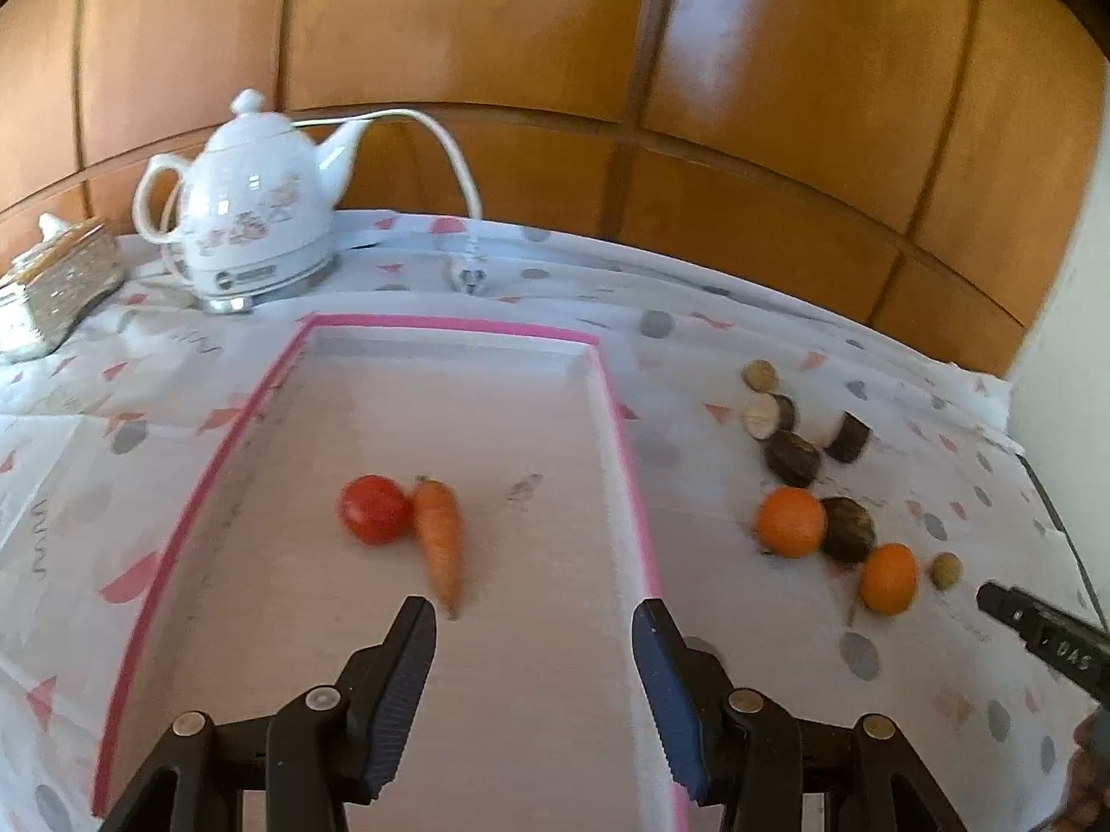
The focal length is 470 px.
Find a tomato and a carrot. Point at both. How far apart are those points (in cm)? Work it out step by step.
Tomato: pixel (375, 509), depth ≈ 18.1 cm
Carrot: pixel (441, 536), depth ≈ 18.3 cm
Offset in the image plane ≈ 2.8 cm
Depth offset = 18.3 − 18.1 = 0.2 cm
Straight-line distance = √(offset in the image plane² + depth offset²) = √(2.8² + 0.2²) = 2.8 cm
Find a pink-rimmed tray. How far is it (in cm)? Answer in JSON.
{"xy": [615, 440], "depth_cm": 22.6}
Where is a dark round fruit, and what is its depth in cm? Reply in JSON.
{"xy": [849, 529], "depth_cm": 22.4}
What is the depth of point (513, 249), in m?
0.432
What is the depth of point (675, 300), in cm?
42.4
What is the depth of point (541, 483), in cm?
23.1
